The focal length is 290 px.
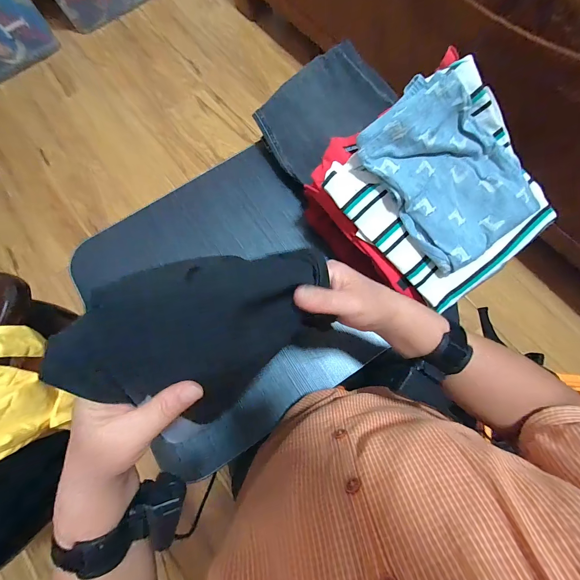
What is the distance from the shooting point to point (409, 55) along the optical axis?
69.7cm

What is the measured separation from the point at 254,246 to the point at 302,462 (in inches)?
14.42

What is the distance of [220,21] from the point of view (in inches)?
44.18

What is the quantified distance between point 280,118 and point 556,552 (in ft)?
2.023

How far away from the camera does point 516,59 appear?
611 millimetres

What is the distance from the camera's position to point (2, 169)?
99.9 centimetres

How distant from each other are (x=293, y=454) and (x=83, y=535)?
0.181m

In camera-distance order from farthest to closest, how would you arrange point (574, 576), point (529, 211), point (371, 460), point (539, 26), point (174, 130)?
point (174, 130)
point (539, 26)
point (529, 211)
point (371, 460)
point (574, 576)

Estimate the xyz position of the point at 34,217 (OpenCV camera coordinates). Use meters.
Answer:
(-0.817, -0.234, 0.931)

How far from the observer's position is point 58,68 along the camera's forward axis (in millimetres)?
1097

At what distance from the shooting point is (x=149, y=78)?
1.039 m

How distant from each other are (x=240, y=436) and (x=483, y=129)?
1.833ft

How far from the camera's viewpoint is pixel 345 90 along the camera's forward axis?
0.526m

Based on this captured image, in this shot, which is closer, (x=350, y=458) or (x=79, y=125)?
(x=350, y=458)

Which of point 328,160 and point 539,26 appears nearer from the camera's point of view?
point 328,160

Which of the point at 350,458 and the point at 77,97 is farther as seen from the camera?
the point at 77,97

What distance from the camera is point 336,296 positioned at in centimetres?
26.5

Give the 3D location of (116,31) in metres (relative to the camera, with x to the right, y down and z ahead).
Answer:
(-0.667, -0.991, 1.116)

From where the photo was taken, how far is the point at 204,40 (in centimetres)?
109.5

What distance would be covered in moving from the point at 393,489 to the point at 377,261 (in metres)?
0.277

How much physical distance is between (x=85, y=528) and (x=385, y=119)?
0.499 m

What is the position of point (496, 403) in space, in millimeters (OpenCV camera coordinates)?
(224, 123, 315)

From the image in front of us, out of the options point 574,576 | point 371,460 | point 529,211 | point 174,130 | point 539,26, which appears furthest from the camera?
point 174,130
